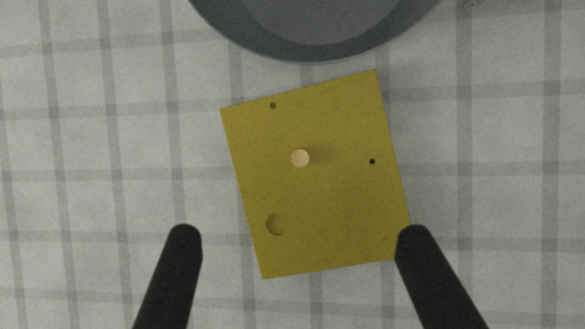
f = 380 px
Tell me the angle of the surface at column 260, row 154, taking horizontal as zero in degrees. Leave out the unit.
0
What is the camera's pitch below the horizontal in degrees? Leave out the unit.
78
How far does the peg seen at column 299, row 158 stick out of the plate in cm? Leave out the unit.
1
